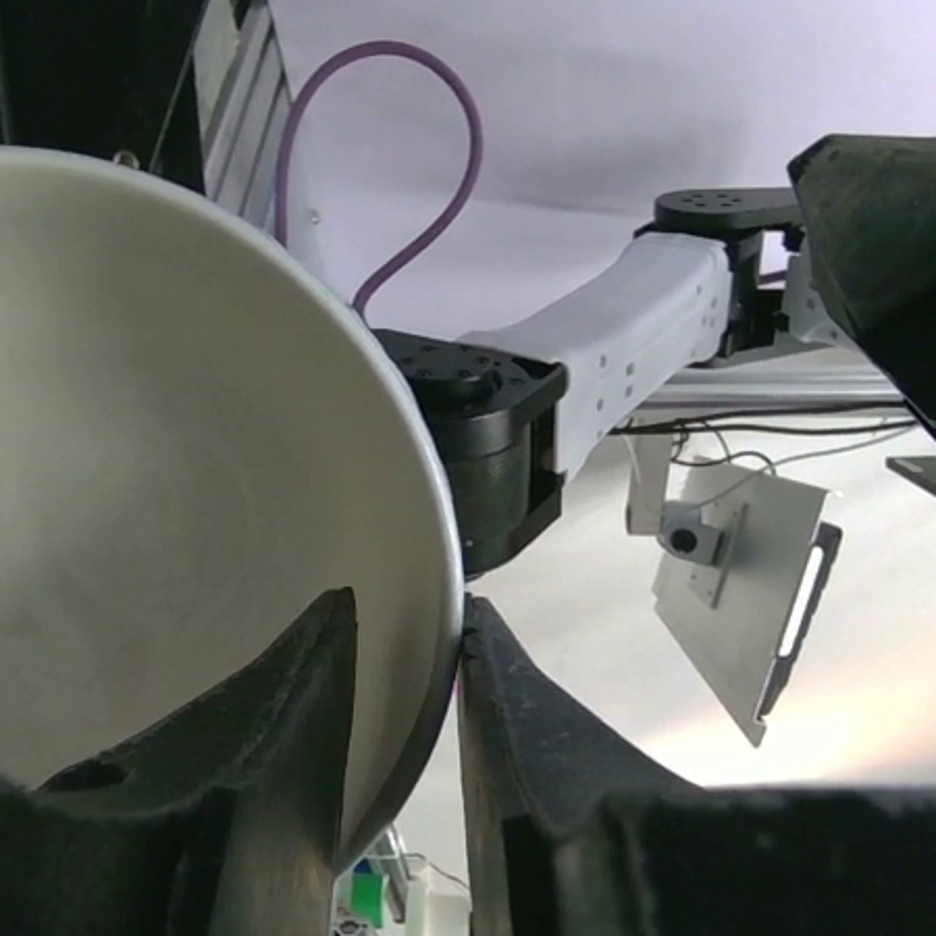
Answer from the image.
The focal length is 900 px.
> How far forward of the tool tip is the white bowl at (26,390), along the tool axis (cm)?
2.5 cm
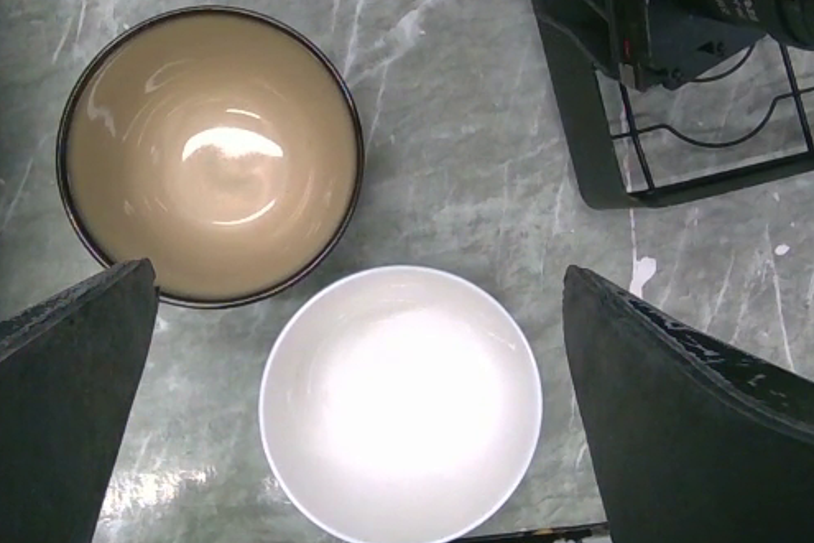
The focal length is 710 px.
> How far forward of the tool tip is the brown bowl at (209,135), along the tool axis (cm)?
15.8 cm
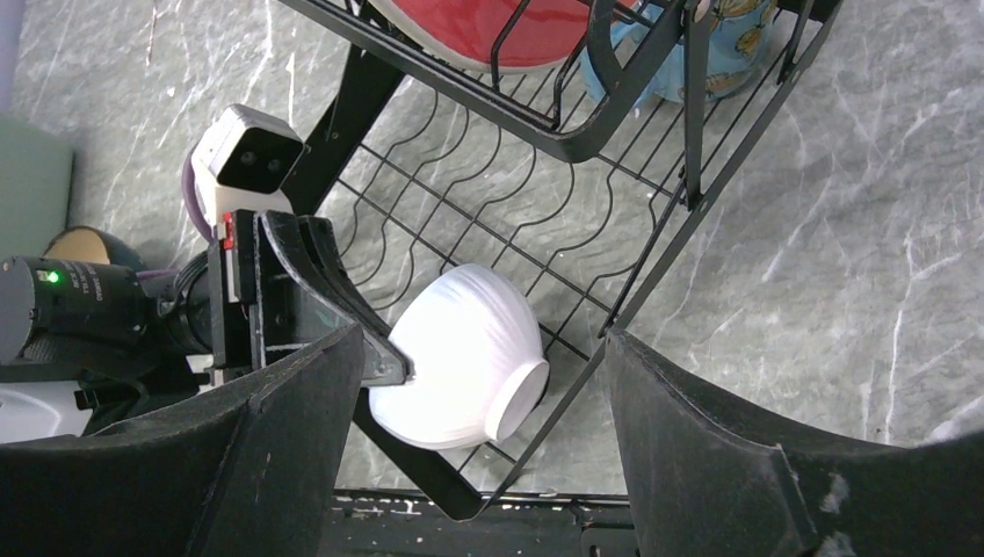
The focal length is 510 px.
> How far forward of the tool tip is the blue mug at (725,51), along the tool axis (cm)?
20.6 cm
